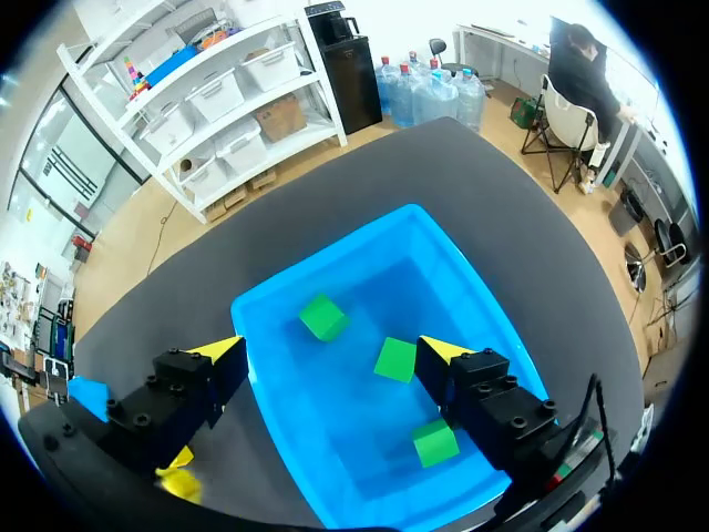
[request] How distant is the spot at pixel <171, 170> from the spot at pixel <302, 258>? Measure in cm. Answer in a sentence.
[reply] A string stretched from the spot at pixel <302, 258> to the spot at pixel <171, 170> would measure 128.4 cm.
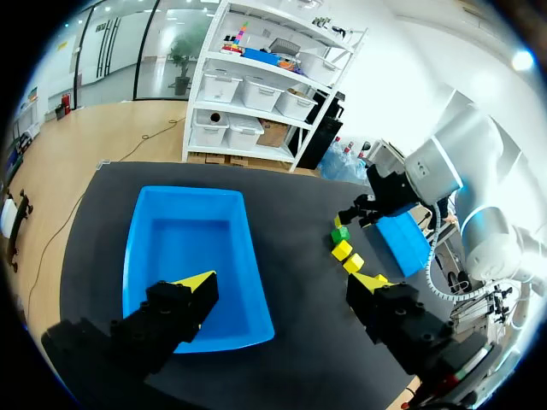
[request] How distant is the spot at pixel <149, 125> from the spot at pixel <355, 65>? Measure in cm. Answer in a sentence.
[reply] A string stretched from the spot at pixel <355, 65> to the spot at pixel <149, 125> would measure 245.2 cm.
